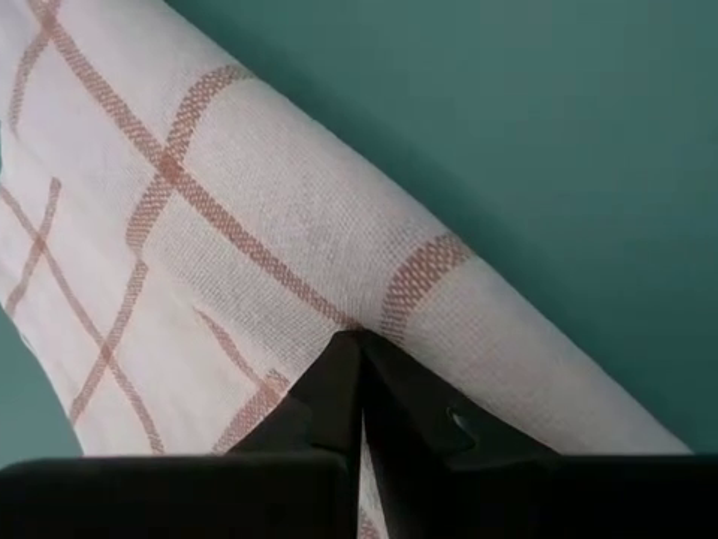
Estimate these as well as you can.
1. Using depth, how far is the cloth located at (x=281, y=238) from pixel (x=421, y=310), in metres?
I'd say 0.035 metres.
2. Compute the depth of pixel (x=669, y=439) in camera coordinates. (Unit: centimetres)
Roughly 8.9 centimetres from the viewpoint.
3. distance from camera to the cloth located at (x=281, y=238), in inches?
Depth: 4.3 inches.
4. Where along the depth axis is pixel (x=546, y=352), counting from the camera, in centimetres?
Looks like 9.2 centimetres.
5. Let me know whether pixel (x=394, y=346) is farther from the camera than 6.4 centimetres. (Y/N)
Y
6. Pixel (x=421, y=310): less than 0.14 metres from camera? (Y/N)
Y
